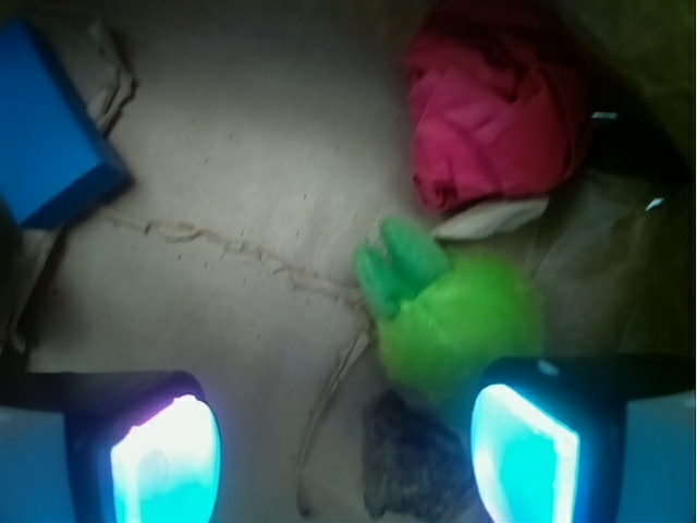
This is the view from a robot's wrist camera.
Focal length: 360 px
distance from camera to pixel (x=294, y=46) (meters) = 0.118
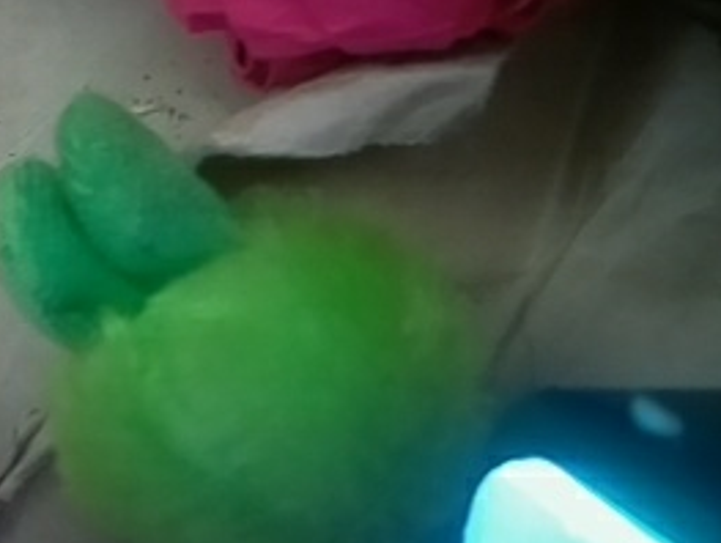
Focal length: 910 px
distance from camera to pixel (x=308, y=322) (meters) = 0.082
